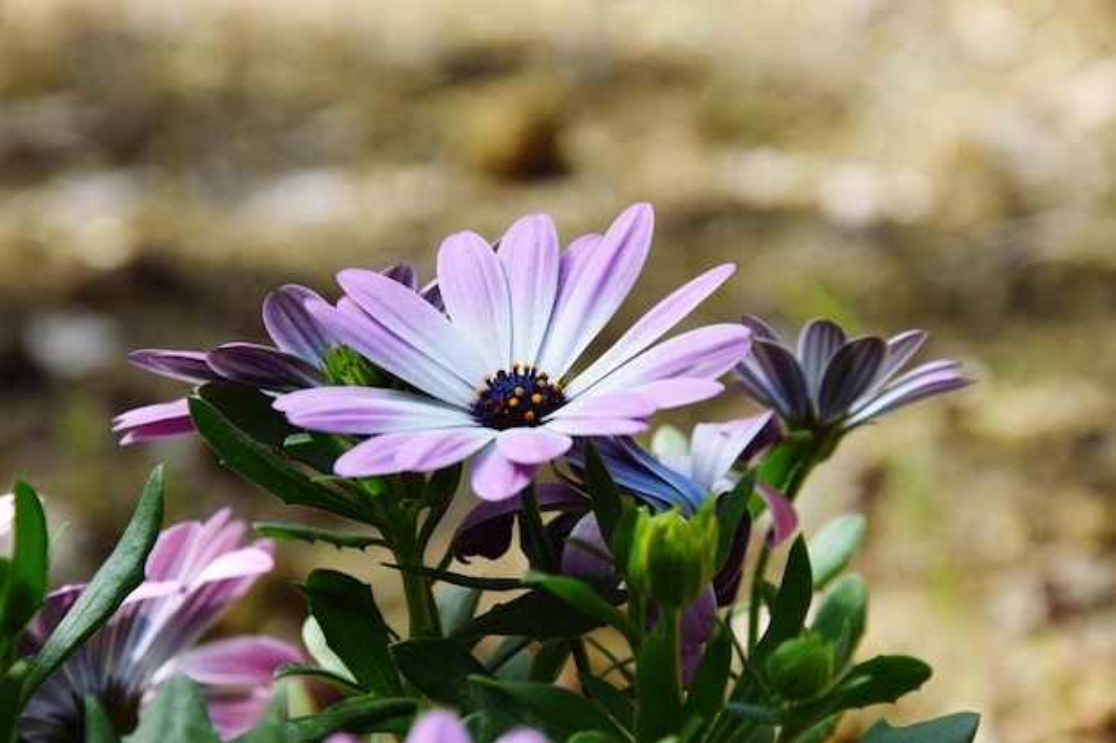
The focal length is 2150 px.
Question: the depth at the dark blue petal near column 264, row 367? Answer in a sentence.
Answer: It's about 27.0 cm away.

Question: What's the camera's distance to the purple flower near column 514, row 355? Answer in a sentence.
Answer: I'd say 28.5 cm.

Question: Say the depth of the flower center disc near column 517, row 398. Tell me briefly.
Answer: Maybe 27.3 cm.

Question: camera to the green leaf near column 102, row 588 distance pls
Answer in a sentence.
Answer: That's 27.4 cm.

